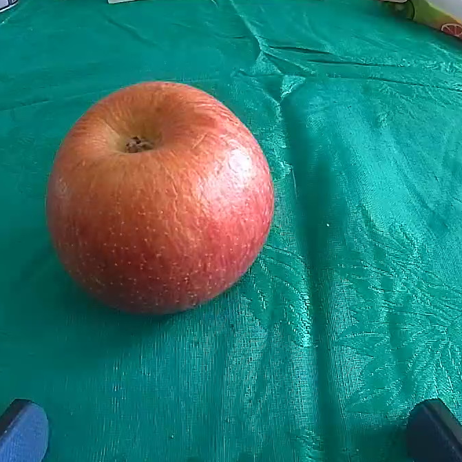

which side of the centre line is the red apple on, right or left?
left
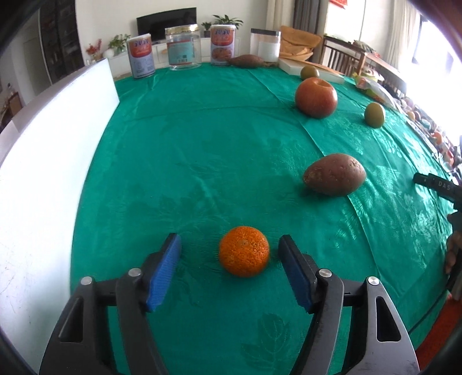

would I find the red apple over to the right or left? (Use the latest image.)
right
